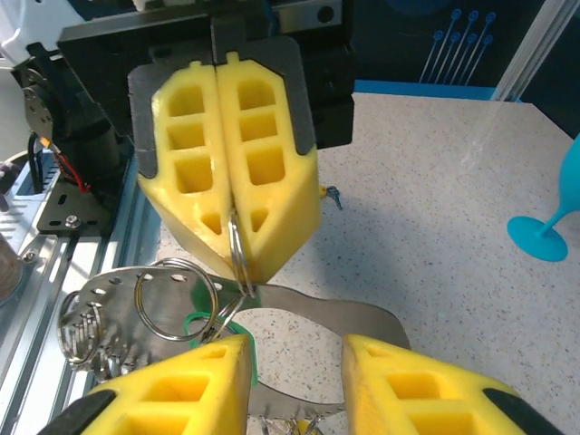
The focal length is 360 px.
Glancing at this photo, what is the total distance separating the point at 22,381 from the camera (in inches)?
10.50

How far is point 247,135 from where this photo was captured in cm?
10.4

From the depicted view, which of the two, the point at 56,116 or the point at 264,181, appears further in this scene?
the point at 56,116

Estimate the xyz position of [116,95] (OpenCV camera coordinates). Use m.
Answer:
(-0.064, -0.046, 0.129)

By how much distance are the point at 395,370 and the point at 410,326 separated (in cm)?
29.5

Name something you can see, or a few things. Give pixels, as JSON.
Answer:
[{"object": "keyring", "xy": [214, 292]}]

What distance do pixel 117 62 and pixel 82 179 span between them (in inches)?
12.20

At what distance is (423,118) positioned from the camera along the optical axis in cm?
63.0

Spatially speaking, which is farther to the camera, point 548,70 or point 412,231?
point 548,70

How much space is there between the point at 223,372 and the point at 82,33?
115 millimetres

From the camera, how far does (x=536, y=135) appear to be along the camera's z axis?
64.2 cm

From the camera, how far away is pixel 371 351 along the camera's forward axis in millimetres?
81

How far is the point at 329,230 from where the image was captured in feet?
1.356

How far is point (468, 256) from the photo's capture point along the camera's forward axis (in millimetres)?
414

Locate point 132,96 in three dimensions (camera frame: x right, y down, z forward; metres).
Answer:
(-0.047, -0.037, 0.105)

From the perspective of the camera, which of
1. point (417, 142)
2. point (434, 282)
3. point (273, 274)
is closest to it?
point (273, 274)

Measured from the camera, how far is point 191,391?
0.238ft
